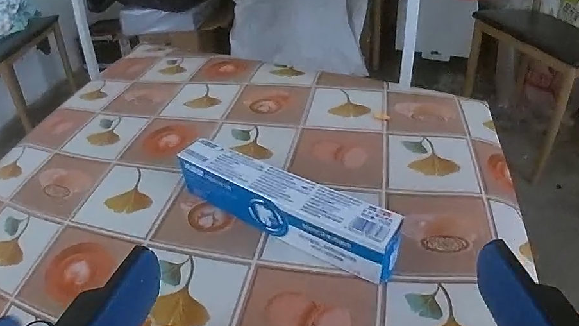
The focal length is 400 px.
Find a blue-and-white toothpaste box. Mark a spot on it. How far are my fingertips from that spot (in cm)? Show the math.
Where the fingertips would meet: at (318, 248), depth ≈ 12.9 cm
Blue-and-white toothpaste box: at (321, 221), depth ≈ 27.2 cm
Ahead = object depth − fingertip depth = 27.2 − 12.9 = 14.3 cm
Right of the fingertips ≈ 0.3 cm
Down from the fingertips ≈ 2.0 cm
Total distance = √(ahead² + right² + down²) = √(14.3² + 0.3² + 2.0²) = 14.4 cm
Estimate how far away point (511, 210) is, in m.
0.344
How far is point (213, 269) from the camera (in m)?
0.290
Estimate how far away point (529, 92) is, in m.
1.373
